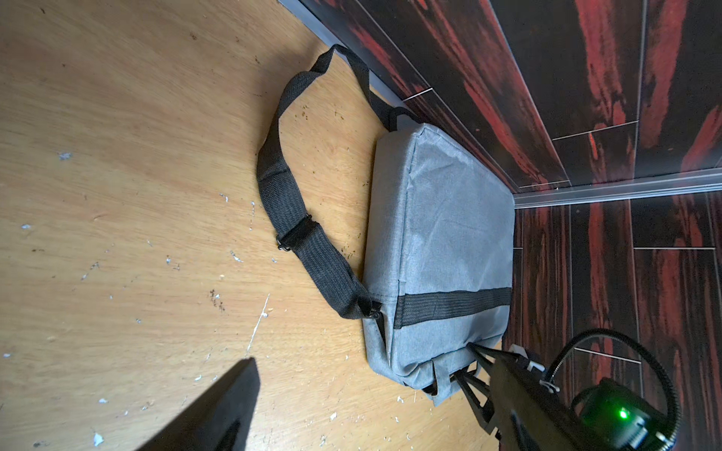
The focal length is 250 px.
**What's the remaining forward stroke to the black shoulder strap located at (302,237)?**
15.8 centimetres

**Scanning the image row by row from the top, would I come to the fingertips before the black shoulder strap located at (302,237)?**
no

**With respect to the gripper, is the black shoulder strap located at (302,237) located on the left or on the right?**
left

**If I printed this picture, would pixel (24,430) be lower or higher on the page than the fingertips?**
lower

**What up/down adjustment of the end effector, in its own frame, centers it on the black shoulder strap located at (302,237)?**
3.5 centimetres down

